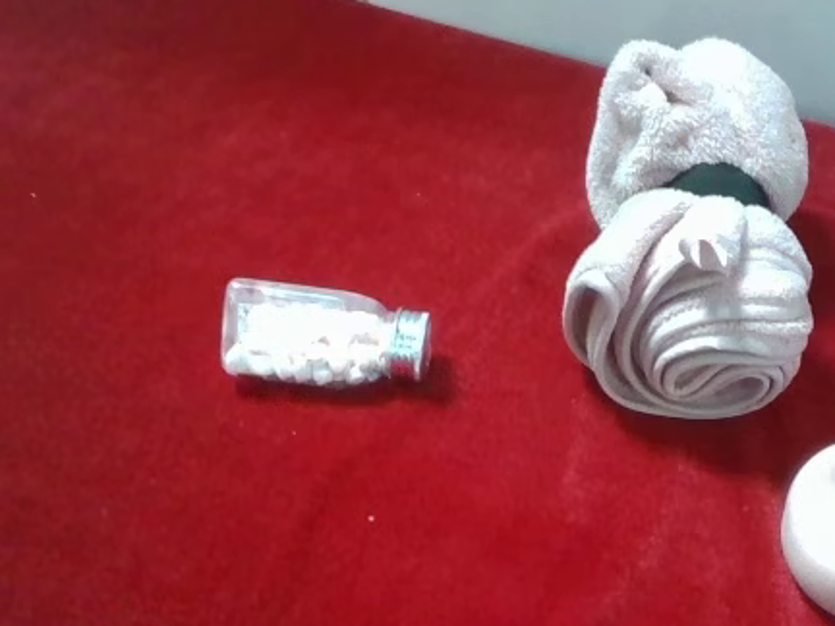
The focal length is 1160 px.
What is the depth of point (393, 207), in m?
0.602
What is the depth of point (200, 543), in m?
0.463
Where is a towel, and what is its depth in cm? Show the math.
Position in the image: (685, 300)
Opposite edges: (566, 288), (811, 323)
Span in the image = sqrt((811 - 566)^2 + (323 - 288)^2) = 247 px
True span ≈ 9.9 cm
Depth = focal length * true span / span in the image = 1160 * 9.9 / 247 = 46.5 cm
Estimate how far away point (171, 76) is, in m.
0.675
